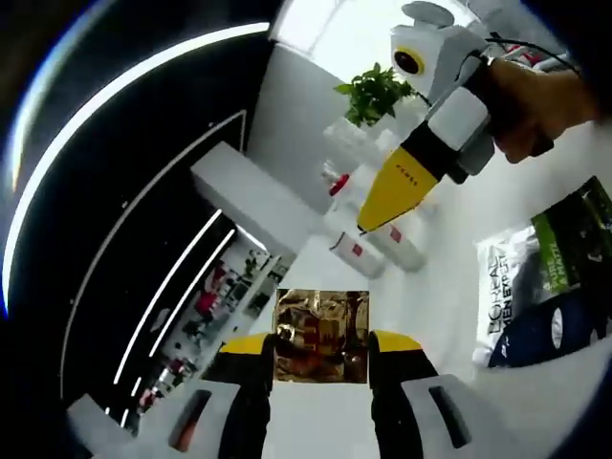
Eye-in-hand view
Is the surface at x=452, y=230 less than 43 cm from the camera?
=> yes
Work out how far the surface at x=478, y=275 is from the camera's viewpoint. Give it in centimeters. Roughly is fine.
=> 14 cm
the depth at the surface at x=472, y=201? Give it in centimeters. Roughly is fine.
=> 19 cm
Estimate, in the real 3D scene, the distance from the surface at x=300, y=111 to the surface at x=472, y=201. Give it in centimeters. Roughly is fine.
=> 290 cm
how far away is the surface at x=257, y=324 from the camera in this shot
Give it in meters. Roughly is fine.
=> 0.81 m
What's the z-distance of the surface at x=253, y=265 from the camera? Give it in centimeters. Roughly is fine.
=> 488 cm
